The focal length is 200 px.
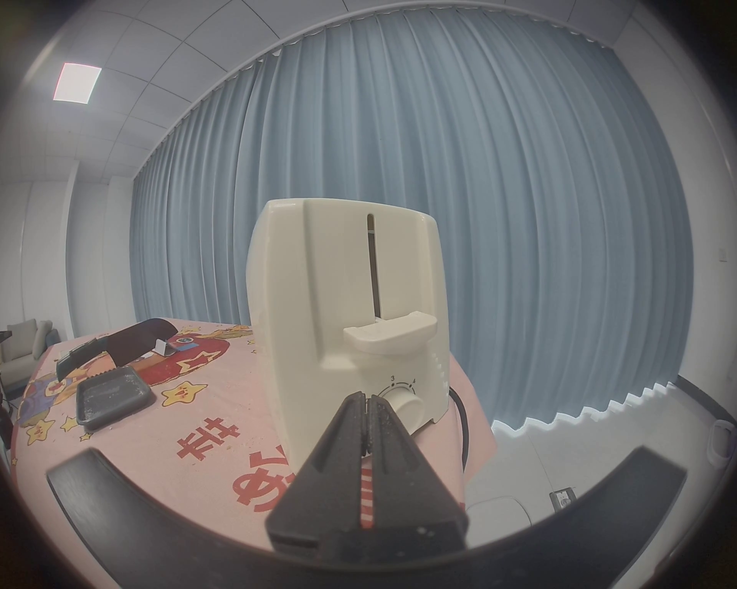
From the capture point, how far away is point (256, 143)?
95.4 cm

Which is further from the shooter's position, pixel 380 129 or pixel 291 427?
pixel 380 129

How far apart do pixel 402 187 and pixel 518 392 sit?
3.622 ft

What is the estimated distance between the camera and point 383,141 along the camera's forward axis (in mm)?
771

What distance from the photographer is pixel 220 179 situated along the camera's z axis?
106.0cm

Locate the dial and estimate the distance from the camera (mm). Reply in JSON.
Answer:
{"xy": [401, 399], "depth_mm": 99}

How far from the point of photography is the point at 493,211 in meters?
0.708

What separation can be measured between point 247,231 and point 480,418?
50.87 inches

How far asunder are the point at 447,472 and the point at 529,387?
105.6 centimetres

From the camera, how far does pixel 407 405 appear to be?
0.098 metres

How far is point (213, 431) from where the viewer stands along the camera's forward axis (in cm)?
12.3

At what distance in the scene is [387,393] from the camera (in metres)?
0.105

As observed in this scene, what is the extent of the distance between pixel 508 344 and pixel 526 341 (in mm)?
87

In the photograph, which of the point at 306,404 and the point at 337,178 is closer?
the point at 306,404

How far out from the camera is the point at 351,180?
82.5 centimetres

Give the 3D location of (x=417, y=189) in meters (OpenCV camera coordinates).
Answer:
(0.198, -0.423, 0.737)

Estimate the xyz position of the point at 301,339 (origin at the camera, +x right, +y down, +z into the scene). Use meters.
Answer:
(-0.031, 0.021, 0.087)

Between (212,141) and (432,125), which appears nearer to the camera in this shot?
(432,125)
